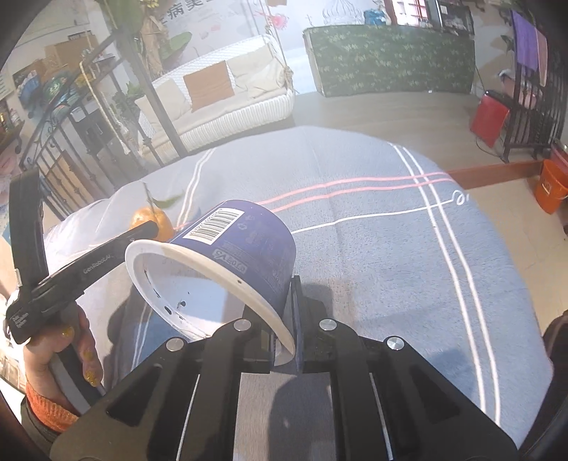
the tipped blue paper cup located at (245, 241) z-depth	94 mm
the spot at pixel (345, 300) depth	157 mm
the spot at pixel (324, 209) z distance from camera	217 mm
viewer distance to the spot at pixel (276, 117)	1149 mm
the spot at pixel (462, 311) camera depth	116 mm
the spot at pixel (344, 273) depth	171 mm
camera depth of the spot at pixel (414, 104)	1397 mm
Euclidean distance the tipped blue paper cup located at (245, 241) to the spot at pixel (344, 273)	105 mm
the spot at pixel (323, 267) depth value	181 mm
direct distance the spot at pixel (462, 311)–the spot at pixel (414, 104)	1962 mm
